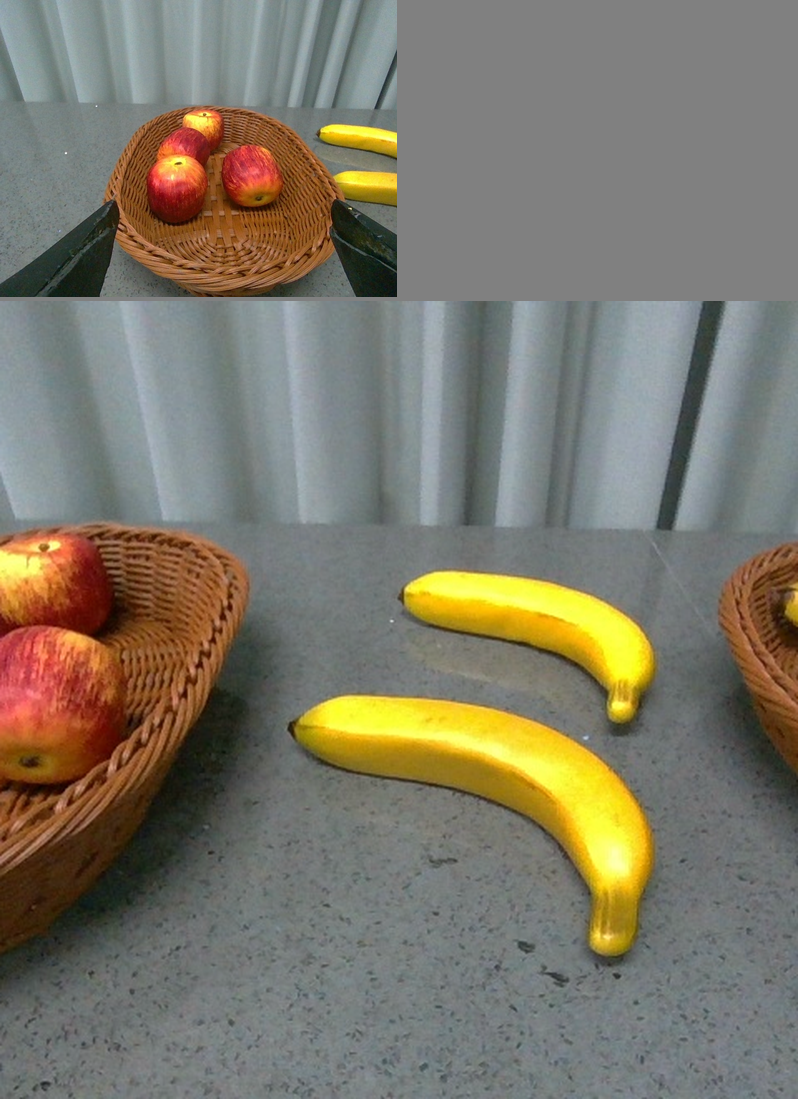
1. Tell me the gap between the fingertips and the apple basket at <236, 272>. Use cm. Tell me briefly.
It's 9.1 centimetres.
